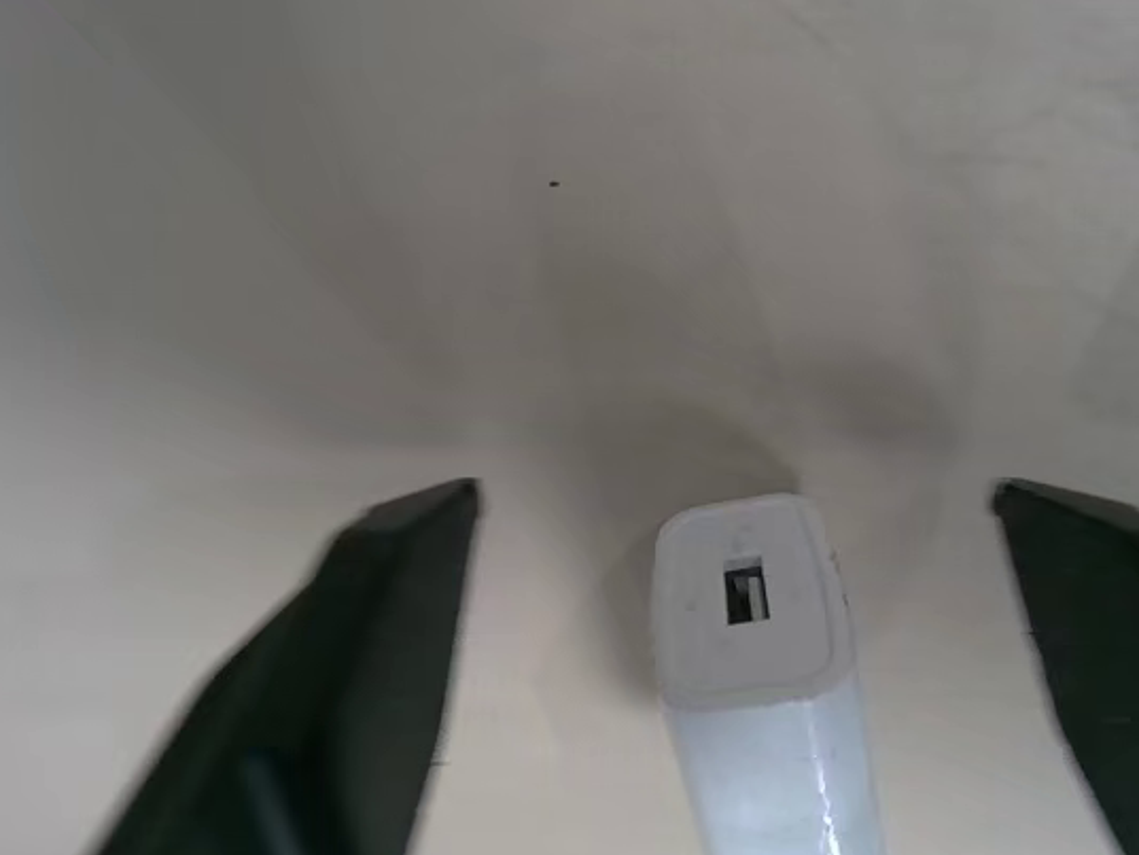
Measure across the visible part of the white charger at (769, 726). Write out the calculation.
Real span: about 2.0 cm
Edges: (676, 740), (861, 713)
Apparent span = sqrt((861 - 676)^2 + (740 - 713)^2) = 187 px
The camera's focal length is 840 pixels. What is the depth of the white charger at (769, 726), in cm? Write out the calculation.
Depth = focal length * real span / apparent span = 840 * 2.0 / 187 = 9.0 cm
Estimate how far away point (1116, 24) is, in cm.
8.5
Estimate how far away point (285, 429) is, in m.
0.110
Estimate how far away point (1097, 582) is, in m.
0.082
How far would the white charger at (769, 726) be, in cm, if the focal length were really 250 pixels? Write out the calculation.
Depth = focal length * real span / apparent span = 250 * 2.0 / 187 = 2.7 cm
